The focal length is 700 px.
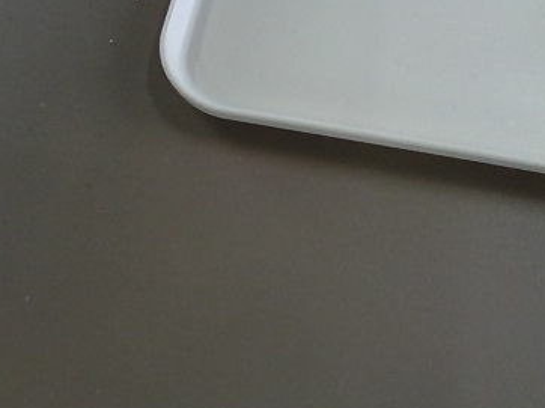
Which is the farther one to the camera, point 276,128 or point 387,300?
point 276,128

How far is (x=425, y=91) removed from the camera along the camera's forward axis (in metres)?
0.296

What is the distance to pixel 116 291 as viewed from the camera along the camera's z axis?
269mm

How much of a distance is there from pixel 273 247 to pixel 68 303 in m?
0.082

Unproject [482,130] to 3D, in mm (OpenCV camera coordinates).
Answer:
(87, -31, 290)

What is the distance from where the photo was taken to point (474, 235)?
0.277m

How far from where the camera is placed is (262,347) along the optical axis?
262mm

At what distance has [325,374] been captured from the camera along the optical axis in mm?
259

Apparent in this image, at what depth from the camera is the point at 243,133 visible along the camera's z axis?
0.291 m

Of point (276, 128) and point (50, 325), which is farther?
point (276, 128)

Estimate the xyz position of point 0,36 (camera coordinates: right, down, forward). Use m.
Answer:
(-0.123, -0.076, 0.308)

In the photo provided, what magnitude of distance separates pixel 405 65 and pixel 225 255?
0.114 metres

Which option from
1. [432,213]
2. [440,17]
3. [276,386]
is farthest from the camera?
[440,17]

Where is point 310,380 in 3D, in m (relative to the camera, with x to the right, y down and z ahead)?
(0.014, 0.064, 0.258)

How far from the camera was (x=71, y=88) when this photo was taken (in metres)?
0.299

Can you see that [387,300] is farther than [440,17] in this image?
No

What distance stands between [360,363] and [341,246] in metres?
0.045

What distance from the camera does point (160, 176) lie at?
0.285 m

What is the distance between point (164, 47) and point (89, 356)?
0.129 meters

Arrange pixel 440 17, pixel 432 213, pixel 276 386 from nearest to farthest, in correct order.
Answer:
1. pixel 276 386
2. pixel 432 213
3. pixel 440 17

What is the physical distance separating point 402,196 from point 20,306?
0.156 metres

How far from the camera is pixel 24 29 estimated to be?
12.17 inches

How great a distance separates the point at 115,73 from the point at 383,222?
13.2cm
